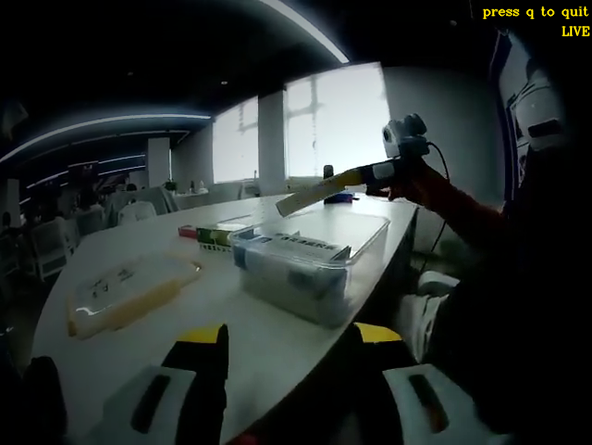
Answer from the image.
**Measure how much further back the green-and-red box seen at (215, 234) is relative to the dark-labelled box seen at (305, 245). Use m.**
0.14 meters

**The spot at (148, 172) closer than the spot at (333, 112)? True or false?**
false

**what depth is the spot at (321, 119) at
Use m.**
2.53 meters

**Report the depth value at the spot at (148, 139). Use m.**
3.96 meters

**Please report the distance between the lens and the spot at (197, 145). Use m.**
4.45 meters

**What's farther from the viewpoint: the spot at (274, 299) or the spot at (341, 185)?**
the spot at (341, 185)

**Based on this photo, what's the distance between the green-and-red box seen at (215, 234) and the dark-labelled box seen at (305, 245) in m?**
0.22 meters

